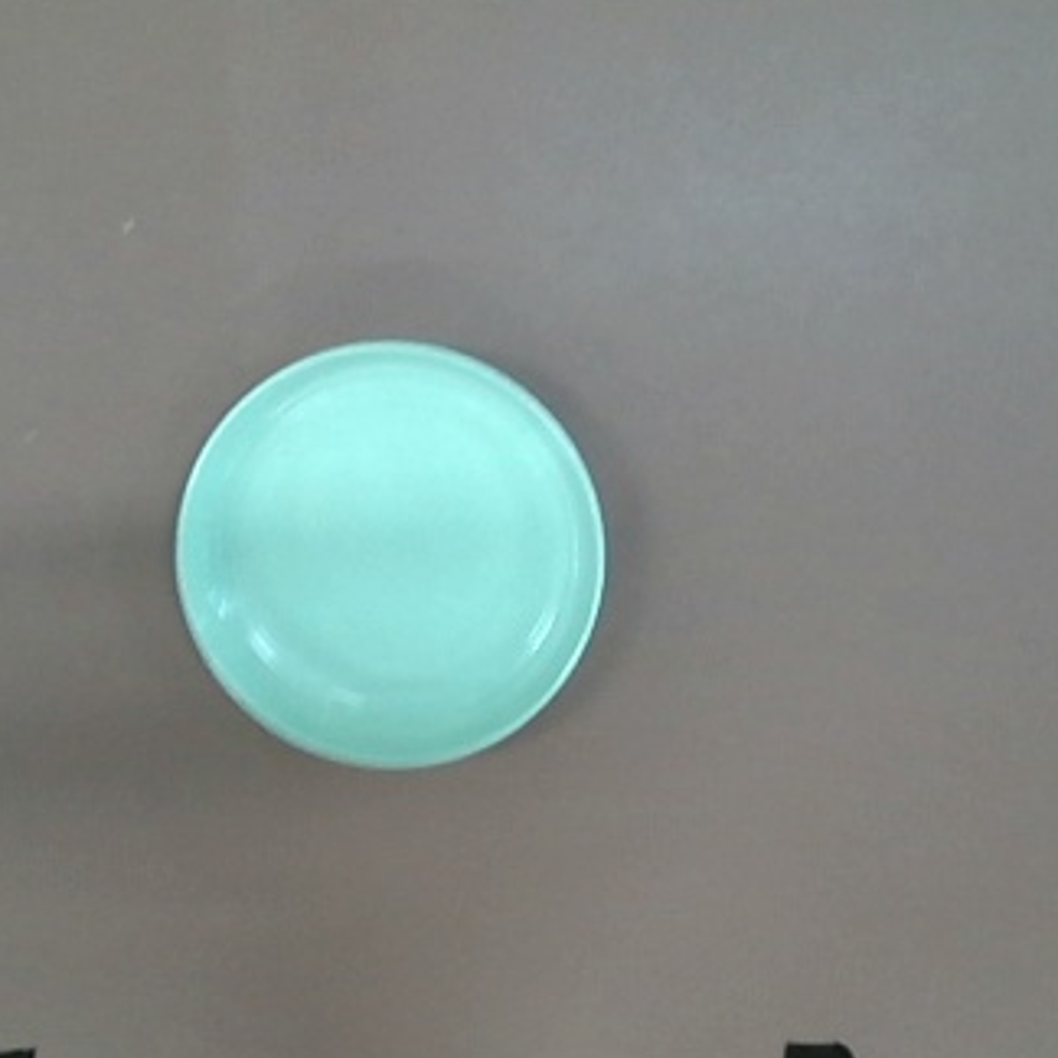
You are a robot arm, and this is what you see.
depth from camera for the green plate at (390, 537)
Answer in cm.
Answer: Approximately 60.5 centimeters
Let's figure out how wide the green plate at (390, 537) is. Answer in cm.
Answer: Approximately 19.8 centimeters
